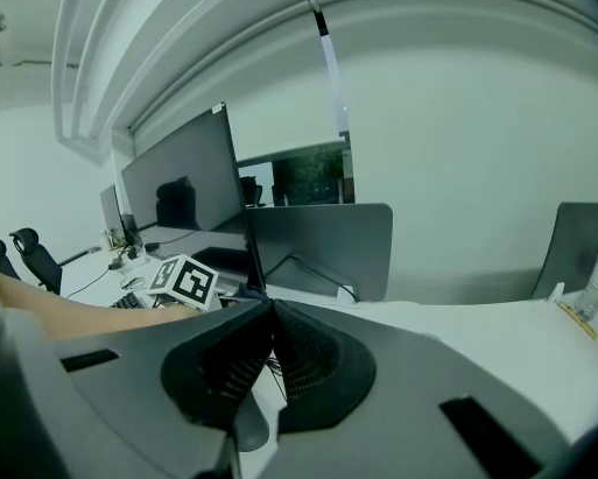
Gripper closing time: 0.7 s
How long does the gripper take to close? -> The gripper takes 0.7 s to close.
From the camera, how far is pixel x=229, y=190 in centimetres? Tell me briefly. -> The depth is 28.4 cm.
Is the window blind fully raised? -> No, it is pulled most of the way down, leaving a gap at the bottom.
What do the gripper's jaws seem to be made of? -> Black plastic or rubber
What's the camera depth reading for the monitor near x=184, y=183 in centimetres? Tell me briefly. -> The camera is 32.2 cm from the monitor near x=184, y=183.
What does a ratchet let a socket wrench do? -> It lets the wrench turn a fastener in one direction while swinging back freely in the other.
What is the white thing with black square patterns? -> It is a cube with printed black-and-white markers on its faces.
